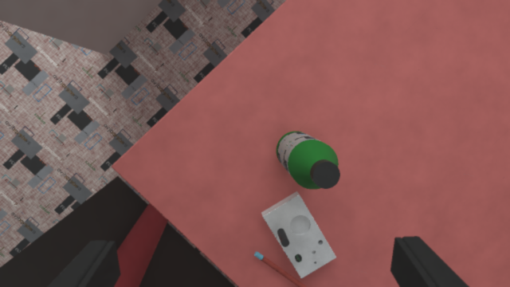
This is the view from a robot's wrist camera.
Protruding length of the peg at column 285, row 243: 0.039 m
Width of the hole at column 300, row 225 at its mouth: 0.033 m
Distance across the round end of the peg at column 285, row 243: 0.012 m
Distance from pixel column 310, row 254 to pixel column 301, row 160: 0.211 m
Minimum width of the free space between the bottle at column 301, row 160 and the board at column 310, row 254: 0.036 m
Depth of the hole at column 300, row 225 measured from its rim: 0.005 m
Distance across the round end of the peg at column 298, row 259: 0.011 m
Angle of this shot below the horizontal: 80 degrees
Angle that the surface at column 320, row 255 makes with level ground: 0 degrees
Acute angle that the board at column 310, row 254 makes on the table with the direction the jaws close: 60 degrees
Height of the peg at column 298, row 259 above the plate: 0.006 m
